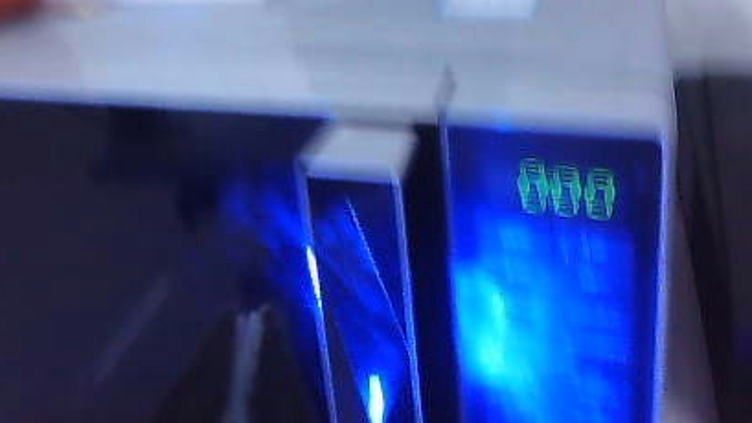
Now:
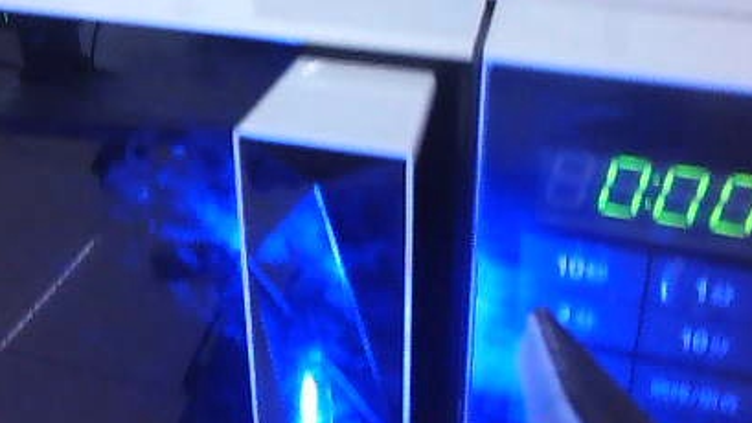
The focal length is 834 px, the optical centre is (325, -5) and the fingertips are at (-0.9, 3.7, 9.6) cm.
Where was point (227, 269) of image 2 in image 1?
[299, 262]
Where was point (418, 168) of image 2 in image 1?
[406, 189]
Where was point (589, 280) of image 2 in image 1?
[521, 251]
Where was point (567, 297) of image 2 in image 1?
[510, 262]
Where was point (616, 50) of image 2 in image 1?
[518, 107]
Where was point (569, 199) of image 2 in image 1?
[504, 202]
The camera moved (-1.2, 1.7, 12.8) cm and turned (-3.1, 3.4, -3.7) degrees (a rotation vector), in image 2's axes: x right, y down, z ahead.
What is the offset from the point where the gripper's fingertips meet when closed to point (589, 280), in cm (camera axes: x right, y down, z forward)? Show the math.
In image 1: (521, 251)
Lens distortion: small
With the camera's turn undone = (521, 251) rotated by (3.1, -3.4, 3.7) degrees = (452, 210)
Shift in x = 452 - 589 = -137 px
Pixels from centre = 452 - 325 = 127 px
Depth = (focal length * move right - pixels from centre * move ahead) / shift = (834 * (-1.2) - 127 * 12.8) / (-137) = (-1000.8 - 1625.6) / (-137) = -2626.4 / (-137) = 19.2 cm
Right of the camera = (x - centre x) * depth / focal length = (589 - 325) * 19.2 / 834 = 6.1 cm
Down from the camera = (y - centre y) * depth / focal length = (280 - (-5)) * 19.2 / 834 = 6.6 cm
From the fingertips = (right, down, depth) - fingertips = (6.1, 6.6, 19.2) - (-0.9, 3.7, 9.6) = (7.0, 2.9, 9.6) cm
Would closing now pinch that exact spot? no
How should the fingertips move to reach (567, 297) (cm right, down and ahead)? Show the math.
In image 1: (510, 262)
Lens distortion: small
With the camera's turn undone = (510, 262) rotated by (3.1, -3.4, 3.7) degrees = (441, 220)
Shift in x = 441 - 567 = -126 px
Pixels from centre = 441 - 325 = 116 px
Depth = (focal length * move right - pixels from centre * move ahead) / shift = (834 * (-1.2) - 116 * 12.8) / (-126) = (-1000.8 - 1484.8) / (-126) = -2485.6 / (-126) = 19.7 cm
Right of the camera = (x - centre x) * depth / focal length = (567 - 325) * 19.7 / 834 = 5.7 cm
Down from the camera = (y - centre y) * depth / focal length = (297 - (-5)) * 19.7 / 834 = 7.1 cm
From the fingertips = (right, down, depth) - fingertips = (5.7, 7.1, 19.7) - (-0.9, 3.7, 9.6) = (6.6, 3.4, 10.1) cm
Would closing now pinch that exact spot? no
